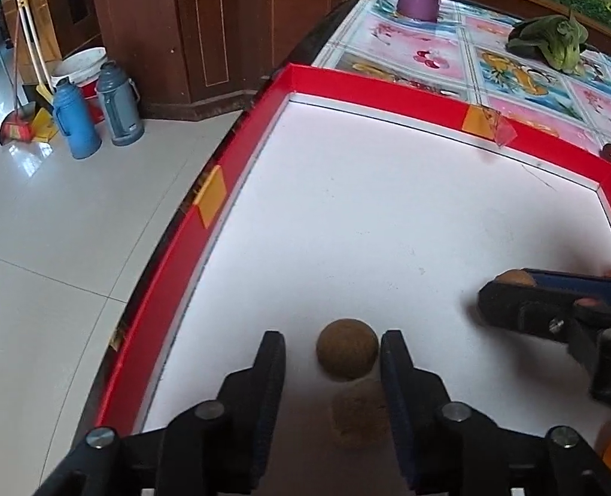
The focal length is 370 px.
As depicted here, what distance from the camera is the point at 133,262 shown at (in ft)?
3.51

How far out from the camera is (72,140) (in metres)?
1.28

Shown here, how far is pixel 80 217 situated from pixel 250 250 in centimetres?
129.8

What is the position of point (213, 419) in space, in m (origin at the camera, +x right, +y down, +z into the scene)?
(-0.021, 0.038, 0.074)

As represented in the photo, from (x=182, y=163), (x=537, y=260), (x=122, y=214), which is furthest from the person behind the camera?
(x=182, y=163)

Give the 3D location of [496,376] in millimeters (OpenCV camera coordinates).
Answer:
(79, 54, 133)

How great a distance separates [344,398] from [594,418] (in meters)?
0.12

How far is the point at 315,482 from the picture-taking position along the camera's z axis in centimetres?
10.9

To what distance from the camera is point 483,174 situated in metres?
0.21

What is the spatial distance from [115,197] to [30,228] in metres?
0.40

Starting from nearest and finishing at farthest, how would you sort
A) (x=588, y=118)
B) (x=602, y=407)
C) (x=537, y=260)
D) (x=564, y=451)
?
(x=564, y=451) → (x=602, y=407) → (x=537, y=260) → (x=588, y=118)

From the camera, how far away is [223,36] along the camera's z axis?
127.0cm

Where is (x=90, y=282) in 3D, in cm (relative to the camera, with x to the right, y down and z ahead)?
(-68.0, 10.7, 101.7)

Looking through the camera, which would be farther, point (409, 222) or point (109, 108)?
point (109, 108)

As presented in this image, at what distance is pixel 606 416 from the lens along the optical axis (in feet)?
0.38

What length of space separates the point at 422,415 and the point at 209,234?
117 mm

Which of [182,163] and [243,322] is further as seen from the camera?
[182,163]

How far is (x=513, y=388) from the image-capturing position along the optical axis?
5.08 inches

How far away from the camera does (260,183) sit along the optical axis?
191 mm

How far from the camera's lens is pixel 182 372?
13.0 cm

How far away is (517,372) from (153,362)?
5.83 inches

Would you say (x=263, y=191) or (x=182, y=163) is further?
(x=182, y=163)

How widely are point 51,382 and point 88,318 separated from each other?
0.23 m
